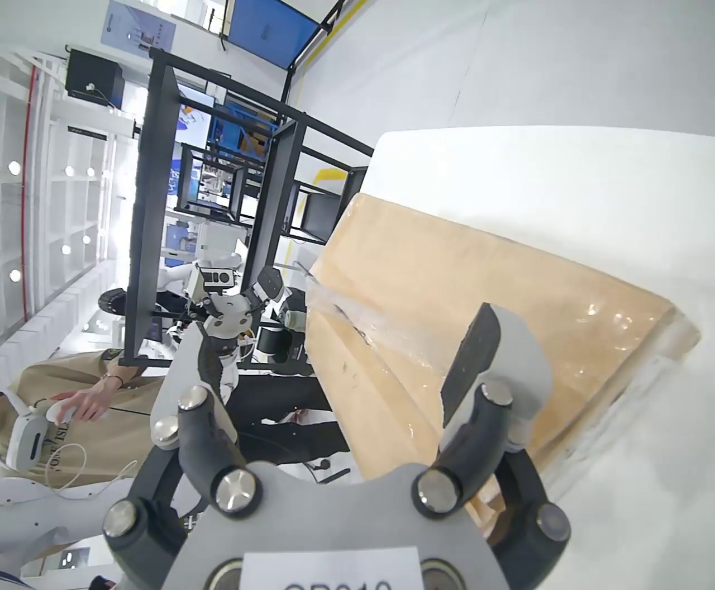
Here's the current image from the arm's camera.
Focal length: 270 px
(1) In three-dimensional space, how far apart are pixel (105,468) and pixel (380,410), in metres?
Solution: 0.789 metres
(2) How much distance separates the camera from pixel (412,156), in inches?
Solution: 20.2 inches
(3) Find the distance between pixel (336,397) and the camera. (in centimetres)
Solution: 31.3 centimetres
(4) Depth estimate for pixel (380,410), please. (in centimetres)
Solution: 23.8 centimetres
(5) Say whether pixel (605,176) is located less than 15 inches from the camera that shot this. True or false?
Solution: True
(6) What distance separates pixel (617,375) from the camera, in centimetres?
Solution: 11.0 centimetres
